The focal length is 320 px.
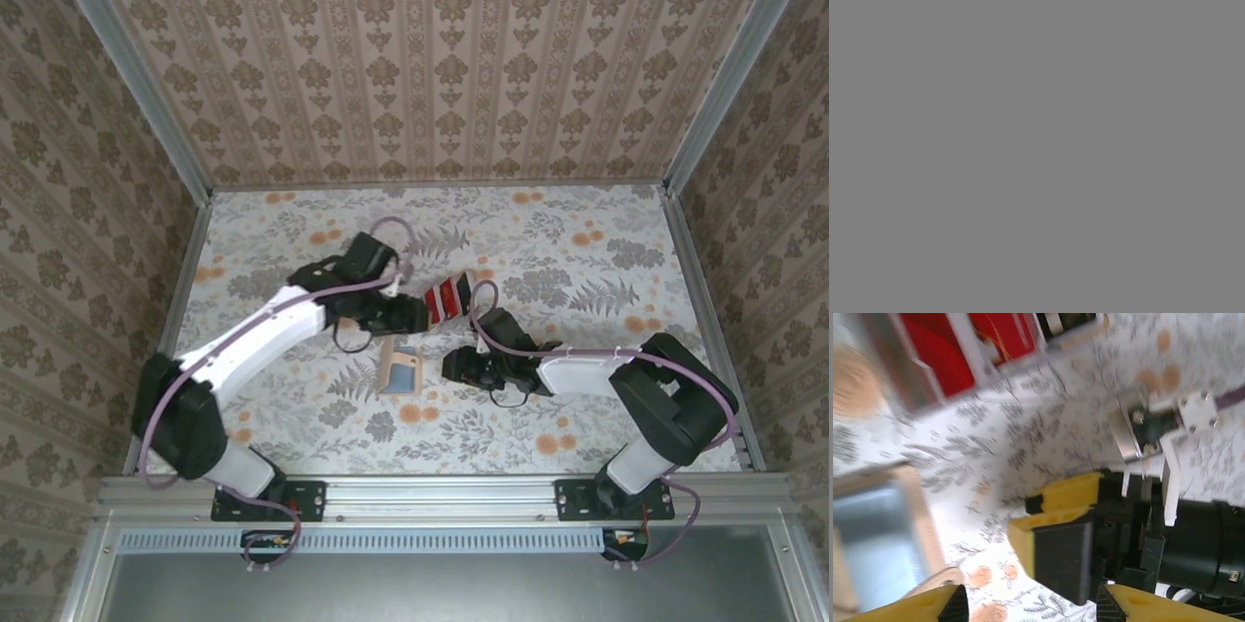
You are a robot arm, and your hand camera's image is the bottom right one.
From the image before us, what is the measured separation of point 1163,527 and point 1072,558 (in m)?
0.053

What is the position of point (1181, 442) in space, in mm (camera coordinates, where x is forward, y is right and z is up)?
(362, 158, 28)

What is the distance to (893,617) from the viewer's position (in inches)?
2.66

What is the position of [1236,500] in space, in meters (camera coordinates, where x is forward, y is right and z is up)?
(0.436, 0.266, -0.045)

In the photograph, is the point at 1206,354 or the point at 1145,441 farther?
the point at 1206,354

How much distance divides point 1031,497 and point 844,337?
164mm

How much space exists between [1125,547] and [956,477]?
0.408ft

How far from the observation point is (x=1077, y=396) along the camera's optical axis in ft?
0.918

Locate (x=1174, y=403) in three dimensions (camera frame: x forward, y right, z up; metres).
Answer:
(0.168, 0.070, 0.033)

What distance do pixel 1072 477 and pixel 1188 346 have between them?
0.703ft

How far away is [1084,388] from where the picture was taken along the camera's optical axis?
28.3 centimetres

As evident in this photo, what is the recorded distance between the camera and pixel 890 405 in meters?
0.201

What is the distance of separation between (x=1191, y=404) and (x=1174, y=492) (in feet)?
0.155

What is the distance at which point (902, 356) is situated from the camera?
0.182 metres

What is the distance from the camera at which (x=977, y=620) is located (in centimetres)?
24.6

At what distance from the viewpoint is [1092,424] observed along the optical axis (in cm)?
29.1

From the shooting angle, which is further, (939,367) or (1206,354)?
(1206,354)

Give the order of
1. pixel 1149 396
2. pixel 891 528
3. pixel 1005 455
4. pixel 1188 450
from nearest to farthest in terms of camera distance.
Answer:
pixel 1149 396
pixel 891 528
pixel 1005 455
pixel 1188 450

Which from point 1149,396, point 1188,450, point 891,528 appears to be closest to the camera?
point 1149,396

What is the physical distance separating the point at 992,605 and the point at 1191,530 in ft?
0.528

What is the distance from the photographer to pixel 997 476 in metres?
0.245

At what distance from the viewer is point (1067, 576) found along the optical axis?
18.9cm

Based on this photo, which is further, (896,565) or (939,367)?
(896,565)
